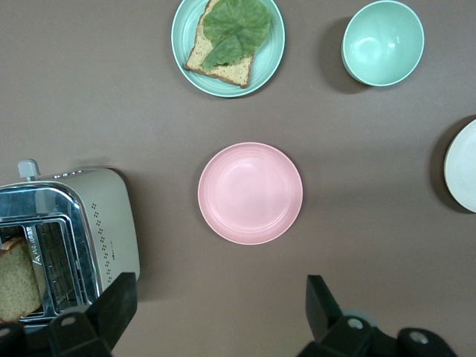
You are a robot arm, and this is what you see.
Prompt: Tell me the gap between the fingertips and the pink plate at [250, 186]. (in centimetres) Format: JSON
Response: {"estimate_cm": 40.4}

